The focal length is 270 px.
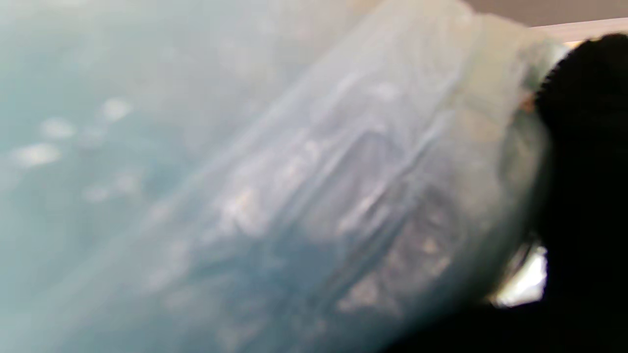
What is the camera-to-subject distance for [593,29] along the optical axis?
40.7cm

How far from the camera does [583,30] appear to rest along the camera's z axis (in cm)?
40.6

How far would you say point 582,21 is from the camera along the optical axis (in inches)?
16.16

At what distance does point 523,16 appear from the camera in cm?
40.4
